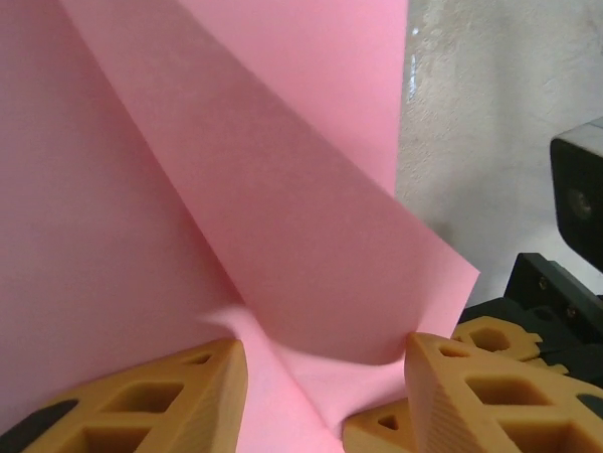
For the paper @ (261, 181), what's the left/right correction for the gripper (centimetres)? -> 1.2 cm to the left
